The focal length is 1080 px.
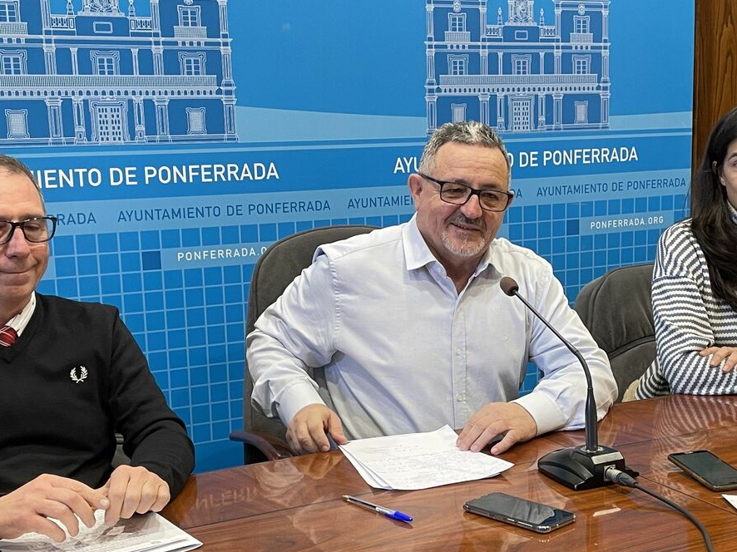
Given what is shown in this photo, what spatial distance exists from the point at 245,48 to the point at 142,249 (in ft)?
2.11

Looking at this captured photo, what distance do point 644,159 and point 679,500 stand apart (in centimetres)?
245

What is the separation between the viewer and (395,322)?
227 cm

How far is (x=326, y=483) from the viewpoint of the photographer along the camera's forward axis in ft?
5.34

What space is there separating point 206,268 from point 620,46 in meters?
1.62

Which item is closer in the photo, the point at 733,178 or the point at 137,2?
the point at 733,178

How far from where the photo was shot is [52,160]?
290 centimetres

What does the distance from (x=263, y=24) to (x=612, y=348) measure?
137 centimetres

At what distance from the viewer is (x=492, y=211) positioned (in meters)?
2.21

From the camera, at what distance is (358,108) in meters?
3.31

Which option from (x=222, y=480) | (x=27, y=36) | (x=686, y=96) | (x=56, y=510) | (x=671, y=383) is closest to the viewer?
(x=56, y=510)

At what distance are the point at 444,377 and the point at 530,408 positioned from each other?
44 centimetres

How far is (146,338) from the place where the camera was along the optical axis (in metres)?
3.08

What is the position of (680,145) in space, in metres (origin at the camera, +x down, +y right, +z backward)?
(-0.47, 1.11, -3.84)

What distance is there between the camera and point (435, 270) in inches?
89.3

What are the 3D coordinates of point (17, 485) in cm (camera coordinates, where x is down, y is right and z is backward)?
(35, -58, -177)

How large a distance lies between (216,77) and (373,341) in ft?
3.80

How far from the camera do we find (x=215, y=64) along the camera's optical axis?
3.09 meters

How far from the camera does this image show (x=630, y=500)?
4.97 ft

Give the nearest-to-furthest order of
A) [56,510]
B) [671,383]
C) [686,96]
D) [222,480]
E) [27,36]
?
1. [56,510]
2. [222,480]
3. [671,383]
4. [27,36]
5. [686,96]

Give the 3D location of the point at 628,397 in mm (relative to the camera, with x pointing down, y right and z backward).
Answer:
(288, 615, -2514)

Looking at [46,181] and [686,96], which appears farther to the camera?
[686,96]

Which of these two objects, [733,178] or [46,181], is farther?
[46,181]
